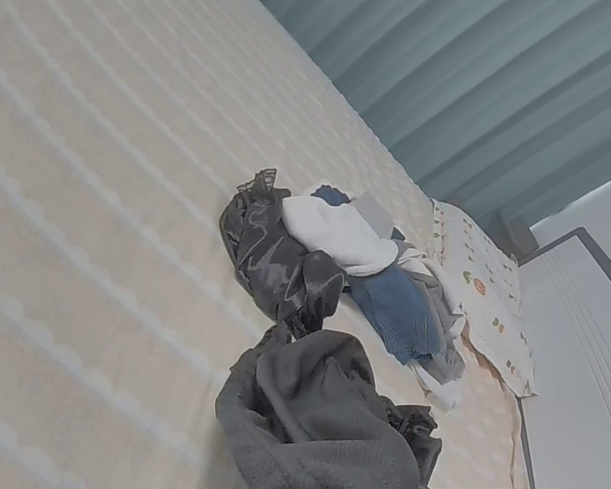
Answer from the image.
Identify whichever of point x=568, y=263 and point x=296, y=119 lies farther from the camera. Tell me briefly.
Of point x=568, y=263 and point x=296, y=119, the one with the larger depth is point x=568, y=263.
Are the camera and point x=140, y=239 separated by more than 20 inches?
no
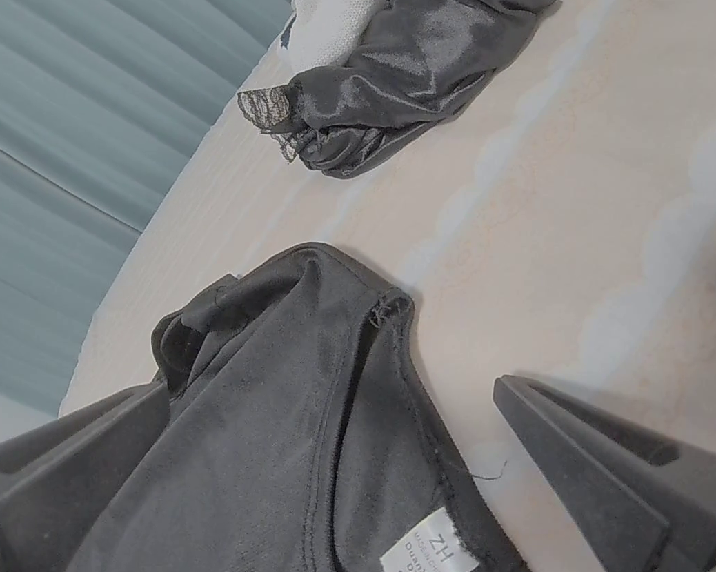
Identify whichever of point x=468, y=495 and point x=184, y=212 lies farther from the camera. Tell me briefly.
Of point x=468, y=495 and point x=184, y=212, the one with the larger depth is point x=184, y=212.
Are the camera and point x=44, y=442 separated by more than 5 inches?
no
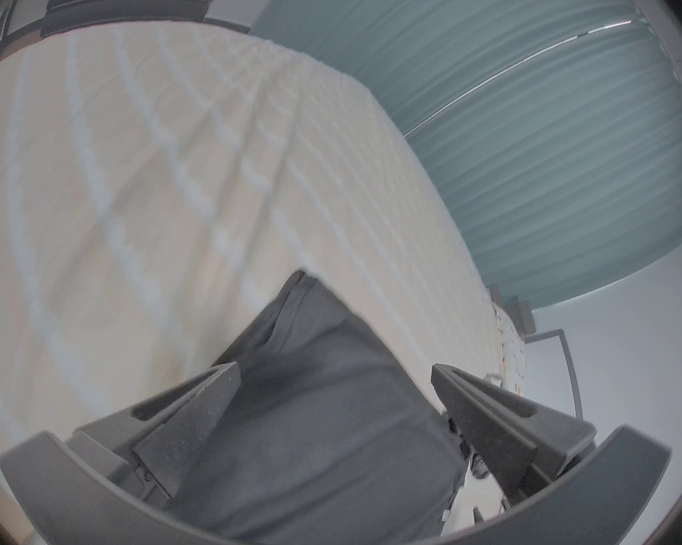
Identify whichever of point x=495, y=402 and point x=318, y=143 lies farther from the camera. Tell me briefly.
Of point x=495, y=402 and point x=318, y=143, the one with the larger depth is point x=318, y=143.
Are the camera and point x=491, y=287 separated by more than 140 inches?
no
